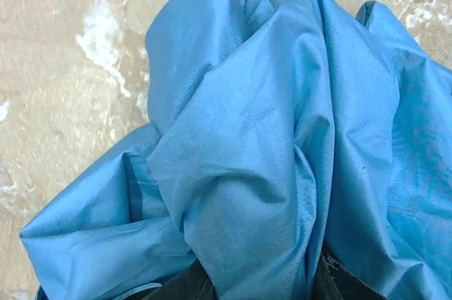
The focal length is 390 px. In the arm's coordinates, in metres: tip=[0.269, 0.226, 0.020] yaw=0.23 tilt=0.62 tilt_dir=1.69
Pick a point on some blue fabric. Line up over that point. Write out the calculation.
Blue fabric: pixel (319, 141)
Spot straight below the gripper: (270, 267)
Offset right in the image ≈ 0.008 m
Offset up in the image ≈ 0.049 m
Image right, in the arm's axes = (cos(yaw), sin(yaw)) = (cos(0.23), sin(0.23)) = (0.974, 0.228)
Image up, in the arm's axes = (-sin(yaw), cos(yaw)) = (-0.228, 0.974)
Move = offset right * image right + offset up * image up = 0.008 * (0.974, 0.228) + 0.049 * (-0.228, 0.974) = (-0.003, 0.050) m
New position = tip + move = (0.269, 0.226) + (-0.003, 0.050) = (0.266, 0.276) m
Distance to move = sqrt((-0.003)^2 + 0.050^2) = 0.050 m
Lined up already (within 0.02 m)? 0.050 >= 0.02, so no
